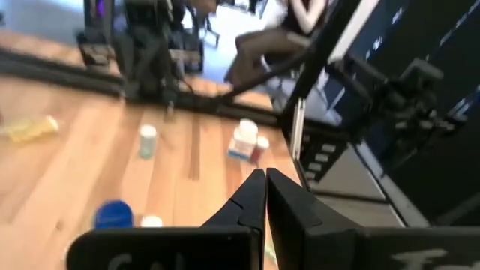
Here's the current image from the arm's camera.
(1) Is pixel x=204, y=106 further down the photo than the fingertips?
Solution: no
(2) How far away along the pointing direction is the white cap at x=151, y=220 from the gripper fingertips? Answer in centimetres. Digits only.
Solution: 15.6
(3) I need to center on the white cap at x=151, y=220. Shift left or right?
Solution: left
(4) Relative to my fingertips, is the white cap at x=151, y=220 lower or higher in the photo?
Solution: lower
